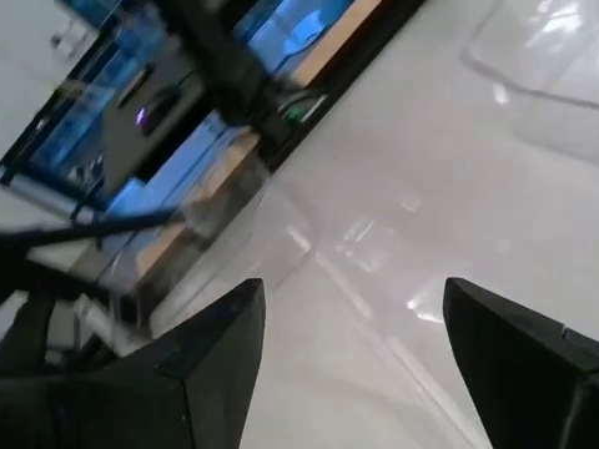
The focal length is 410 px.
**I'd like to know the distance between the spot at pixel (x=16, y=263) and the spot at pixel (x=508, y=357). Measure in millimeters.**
596

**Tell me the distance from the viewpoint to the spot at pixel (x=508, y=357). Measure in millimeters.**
73

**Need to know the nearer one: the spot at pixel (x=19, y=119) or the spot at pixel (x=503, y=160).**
spot at pixel (x=503, y=160)

